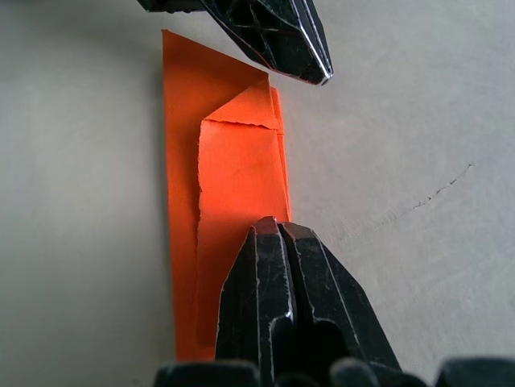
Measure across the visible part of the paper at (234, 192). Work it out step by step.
True size ≈ 4.4 cm
Endpoints: (168, 195), (287, 190)
Size in the image = √((287 − 168)² + (195 − 190)²) = 119 px
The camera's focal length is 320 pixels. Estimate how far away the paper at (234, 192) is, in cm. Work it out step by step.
Depth = focal length × true size ÷ size in the image = 320 × 4.4 ÷ 119 = 11.8 cm
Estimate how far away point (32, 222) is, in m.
0.116
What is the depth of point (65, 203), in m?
0.119
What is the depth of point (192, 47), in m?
0.145
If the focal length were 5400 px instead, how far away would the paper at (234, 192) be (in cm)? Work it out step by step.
Depth = focal length × true size ÷ size in the image = 5400 × 4.4 ÷ 119 = 199.7 cm
